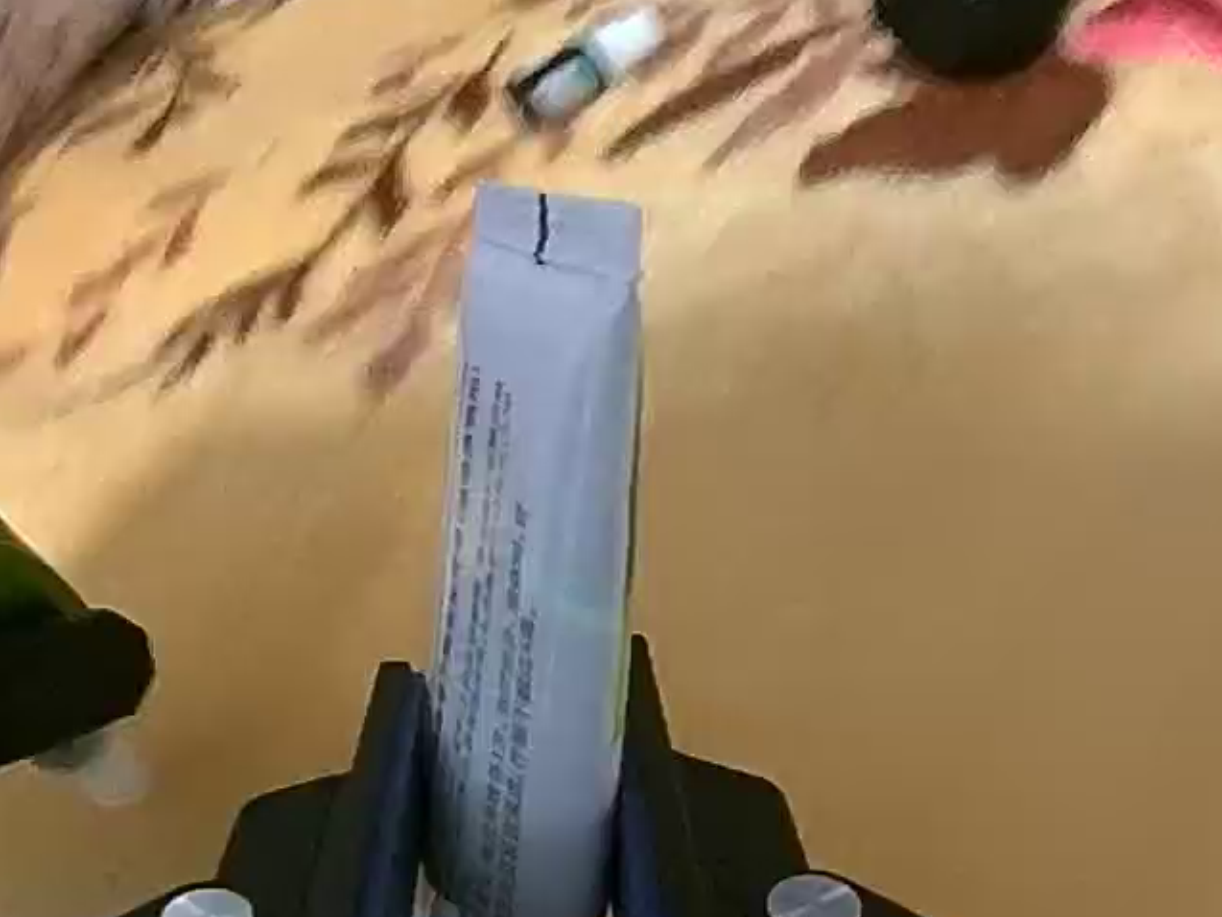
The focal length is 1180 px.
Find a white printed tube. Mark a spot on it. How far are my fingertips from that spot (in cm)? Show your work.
Where the fingertips would meet: pixel (524, 731), depth ≈ 12.9 cm
White printed tube: pixel (534, 611), depth ≈ 10.1 cm
Ahead = object depth - fingertip depth = 10.1 - 12.9 = -2.8 cm
Right of the fingertips ≈ 0.1 cm
Down from the fingertips ≈ -1.9 cm
Distance = √(ahead² + right² + down²) = √((-2.8)² + 0.1² + (-1.9)²) = 3.4 cm
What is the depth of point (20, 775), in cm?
24.9
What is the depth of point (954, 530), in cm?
19.5
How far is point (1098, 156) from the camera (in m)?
0.303
